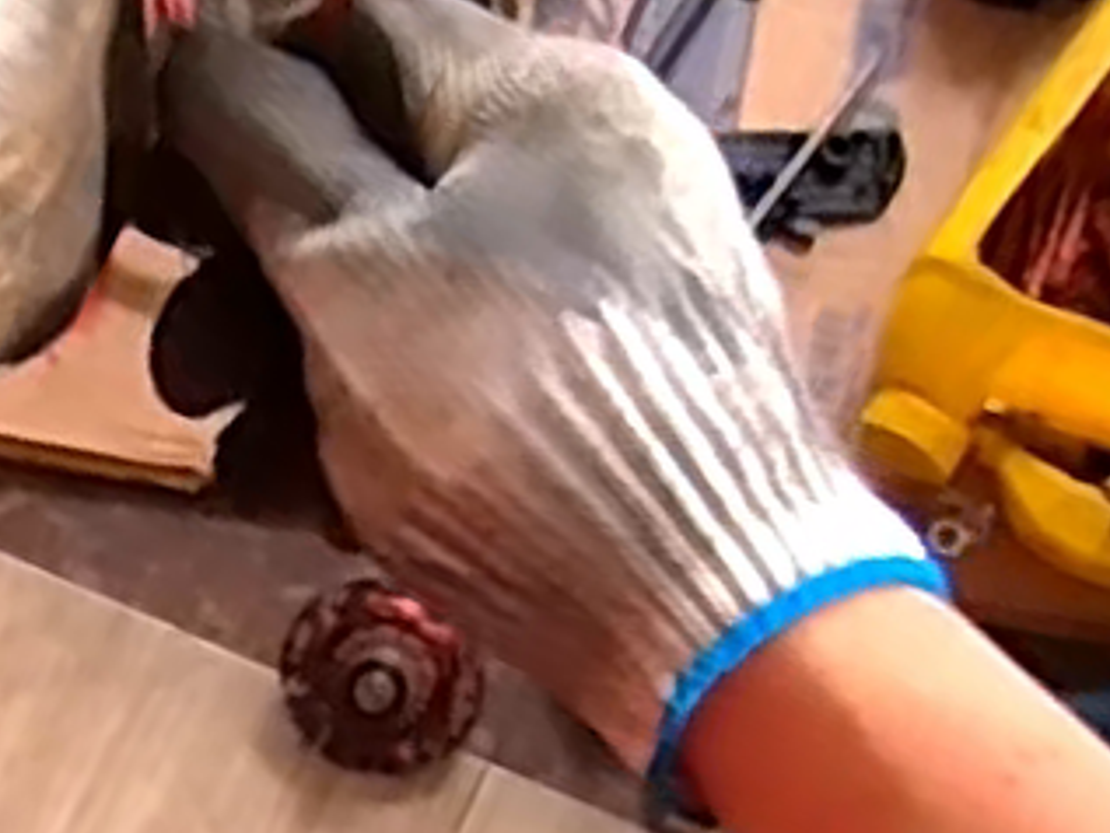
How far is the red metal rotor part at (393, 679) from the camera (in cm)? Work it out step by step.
Edges: (278, 675), (485, 675)
True span ≈ 7.9 cm
Apparent span = 485 - 278 = 207 px
Focal length ≈ 2060 px
Distance = focal length * true span / apparent span = 2060 * 7.9 / 207 = 78.6 cm
